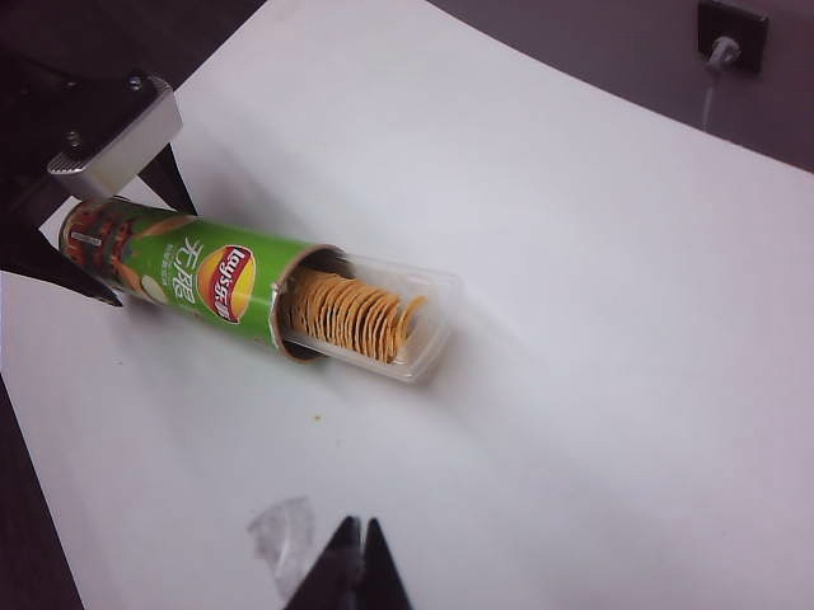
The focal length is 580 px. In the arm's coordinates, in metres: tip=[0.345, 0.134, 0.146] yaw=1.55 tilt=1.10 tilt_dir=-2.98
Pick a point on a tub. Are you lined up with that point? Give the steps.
Tub: pixel (192, 281)
Spot straight below the gripper: (546, 598)
Gap right in the image ≈ -0.172 m
Gap up in the image ≈ 0.153 m
Image right, in the arm's axes = (cos(yaw), sin(yaw)) = (cos(1.55), sin(1.55)) = (0.021, 1.000)
Image up, in the arm's axes = (-sin(yaw), cos(yaw)) = (-1.000, 0.021)
Move = gap right × image right + gap up × image up = -0.172 × (0.021, 1.000) + 0.153 × (-1.000, 0.021) = (-0.157, -0.169) m
Goal = tip + move = (0.345, 0.134) + (-0.157, -0.169) = (0.188, -0.035) m
Length of the move = √((-0.157)² + (-0.169)²) = 0.231 m
Lined up (within 0.02 m)? 0.231 ≥ 0.02, so no
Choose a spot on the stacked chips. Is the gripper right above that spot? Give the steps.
Stacked chips: pixel (349, 313)
Spot straight below the gripper: (546, 598)
Gap right in the image ≈ -0.079 m
Gap up in the image ≈ 0.125 m
Image right, in the arm's axes = (cos(yaw), sin(yaw)) = (cos(1.55), sin(1.55)) = (0.021, 1.000)
Image up, in the arm's axes = (-sin(yaw), cos(yaw)) = (-1.000, 0.021)
Move = gap right × image right + gap up × image up = -0.079 × (0.021, 1.000) + 0.125 × (-1.000, 0.021) = (-0.127, -0.076) m
Goal = tip + move = (0.345, 0.134) + (-0.127, -0.076) = (0.218, 0.058) m
Length of the move = √((-0.127)² + (-0.076)²) = 0.148 m
Lined up (within 0.02 m)? 0.148 ≥ 0.02, so no
